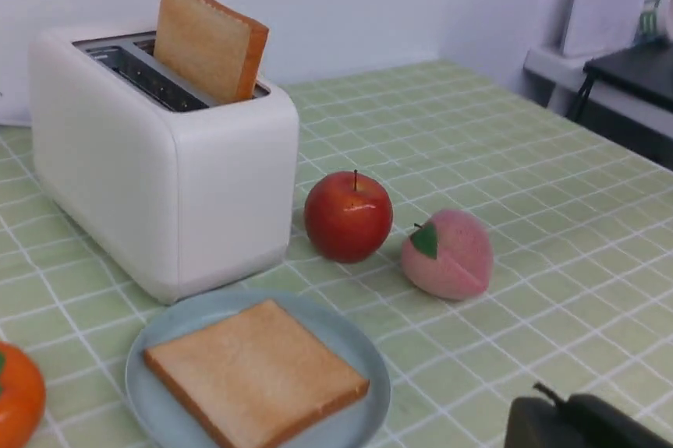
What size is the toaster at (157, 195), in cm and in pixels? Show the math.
Physical size ≈ 17.5 cm
Opposite edges: (151, 295), (165, 67)
Size in pixels = √((165 - 151)² + (295 - 67)²) = 228 px
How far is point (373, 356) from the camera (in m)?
0.524
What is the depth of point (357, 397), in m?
0.498
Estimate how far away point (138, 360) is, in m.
0.494
